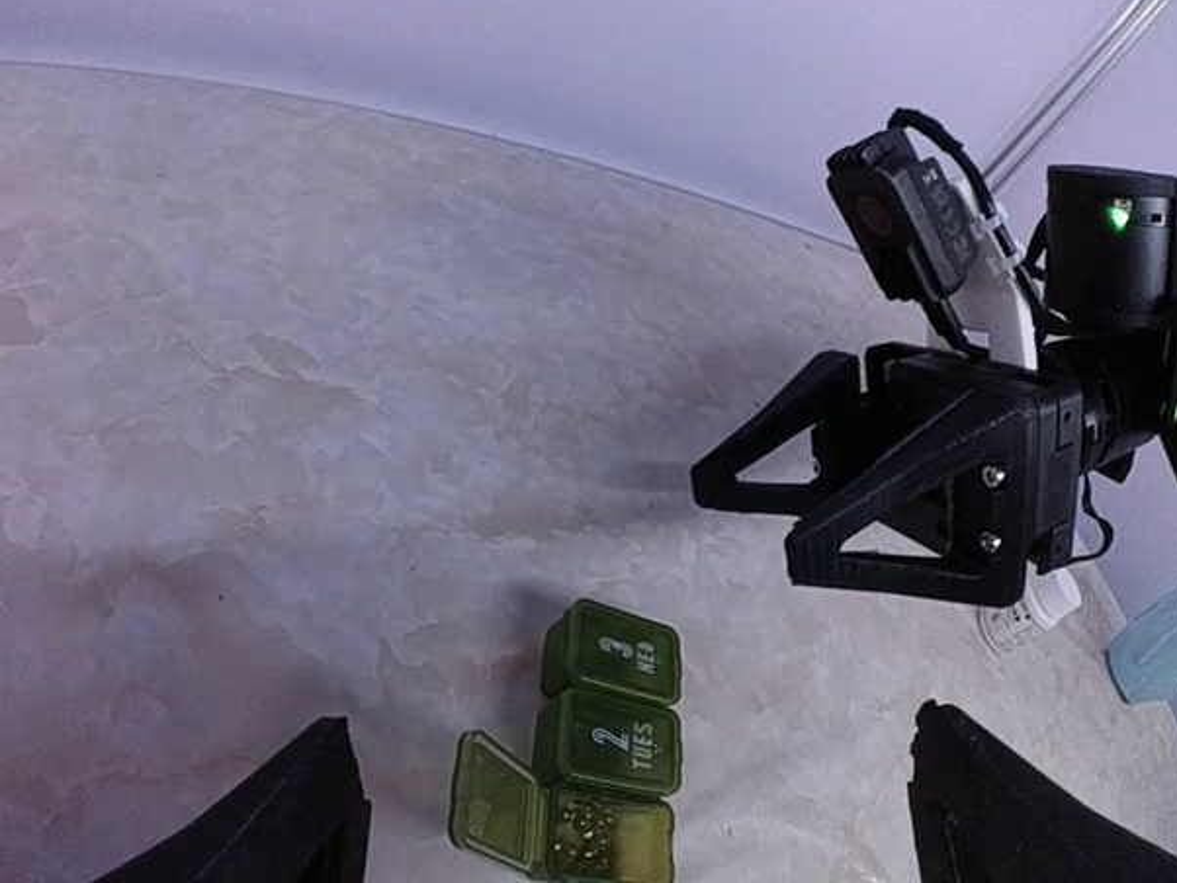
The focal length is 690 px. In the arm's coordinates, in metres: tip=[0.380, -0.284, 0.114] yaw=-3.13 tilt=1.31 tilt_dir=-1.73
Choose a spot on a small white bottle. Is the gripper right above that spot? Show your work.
Small white bottle: at (1052, 594)
Spot straight below the gripper: (483, 826)
Gap right in the image ≈ 0.314 m
Gap up in the image ≈ 0.133 m
Image right, in the arm's axes = (cos(yaw), sin(yaw)) = (cos(-3.13), sin(-3.13)) = (-1.000, -0.012)
Image up, in the arm's axes = (-sin(yaw), cos(yaw)) = (0.012, -1.000)
Move = gap right * image right + gap up * image up = 0.314 * (-1.000, -0.012) + 0.133 * (0.012, -1.000) = (-0.312, -0.137) m
Target = tip + move = (0.380, -0.284) + (-0.312, -0.137) = (0.068, -0.421) m
Length of the move = sqrt((-0.312)^2 + (-0.137)^2) = 0.341 m
Lined up (within 0.02 m)? 0.341 >= 0.02, so no
